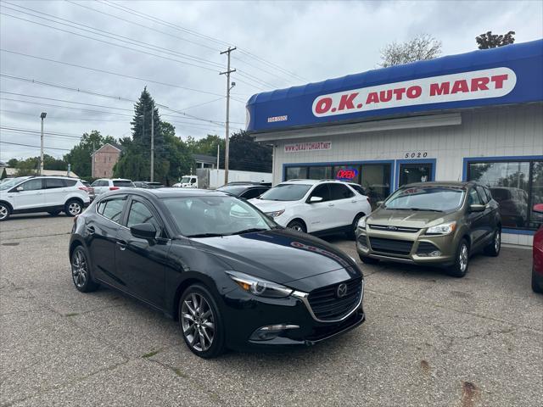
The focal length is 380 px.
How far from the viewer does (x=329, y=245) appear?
4.39 meters

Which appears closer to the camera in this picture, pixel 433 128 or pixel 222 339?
pixel 222 339

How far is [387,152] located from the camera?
43.2 feet

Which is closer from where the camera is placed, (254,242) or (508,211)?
(254,242)

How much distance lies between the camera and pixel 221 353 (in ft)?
11.3

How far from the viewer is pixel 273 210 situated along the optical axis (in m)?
8.81

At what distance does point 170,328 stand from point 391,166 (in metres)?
10.7

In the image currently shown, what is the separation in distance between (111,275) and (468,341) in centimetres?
422

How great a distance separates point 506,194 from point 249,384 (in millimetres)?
10521

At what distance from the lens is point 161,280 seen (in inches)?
154

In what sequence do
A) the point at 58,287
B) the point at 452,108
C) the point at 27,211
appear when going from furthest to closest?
the point at 27,211
the point at 452,108
the point at 58,287

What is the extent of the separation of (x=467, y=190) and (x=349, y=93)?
6.59m

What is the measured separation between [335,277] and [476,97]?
30.0ft

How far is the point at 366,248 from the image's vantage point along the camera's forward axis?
7.21 m

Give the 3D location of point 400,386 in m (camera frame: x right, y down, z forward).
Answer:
(1.06, 1.50, 3.12)

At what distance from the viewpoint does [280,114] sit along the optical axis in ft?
49.4

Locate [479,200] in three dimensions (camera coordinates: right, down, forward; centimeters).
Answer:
(436, -6, 795)

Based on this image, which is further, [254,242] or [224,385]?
[254,242]

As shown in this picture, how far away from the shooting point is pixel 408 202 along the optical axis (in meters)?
7.77

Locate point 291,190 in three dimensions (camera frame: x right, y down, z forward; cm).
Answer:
(53, -35, 999)

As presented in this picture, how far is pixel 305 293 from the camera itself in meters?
3.21

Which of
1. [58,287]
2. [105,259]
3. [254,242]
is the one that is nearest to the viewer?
[254,242]

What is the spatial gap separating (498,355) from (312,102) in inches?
458
